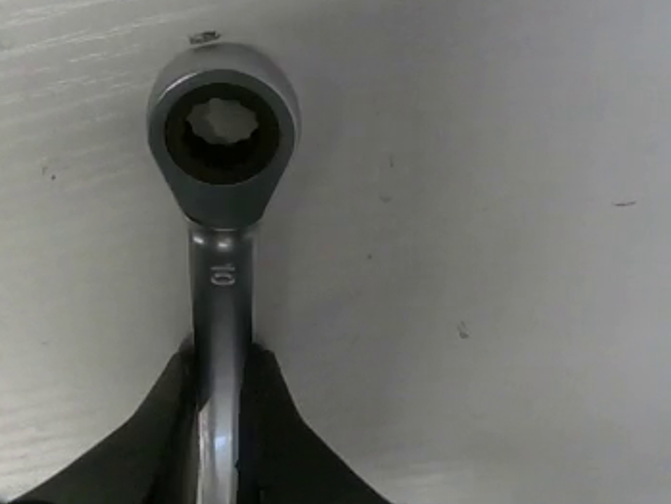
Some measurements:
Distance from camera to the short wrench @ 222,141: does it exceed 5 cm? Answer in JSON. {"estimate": true}
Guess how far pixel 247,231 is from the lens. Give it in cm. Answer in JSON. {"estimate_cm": 12.1}
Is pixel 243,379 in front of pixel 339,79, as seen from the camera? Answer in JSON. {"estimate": false}
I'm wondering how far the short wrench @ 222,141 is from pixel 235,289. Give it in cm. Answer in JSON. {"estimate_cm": 2.7}
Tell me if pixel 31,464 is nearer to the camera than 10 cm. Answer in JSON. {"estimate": false}
